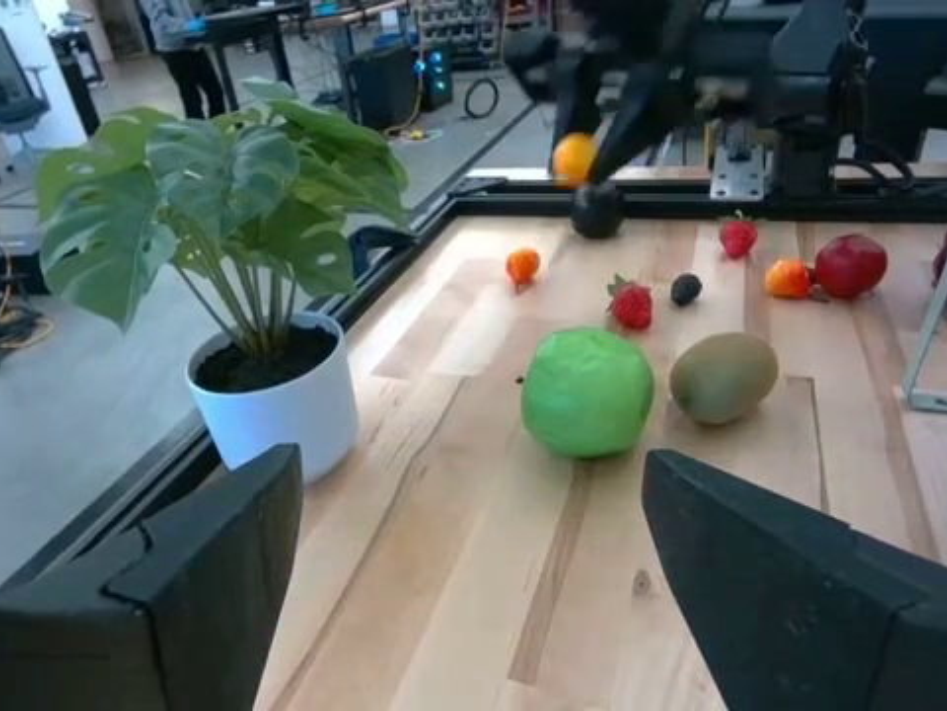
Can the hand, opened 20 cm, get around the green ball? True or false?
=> true
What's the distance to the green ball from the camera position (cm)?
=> That's 35.2 cm.
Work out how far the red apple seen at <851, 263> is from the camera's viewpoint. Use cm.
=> It's roughly 48.4 cm from the lens.
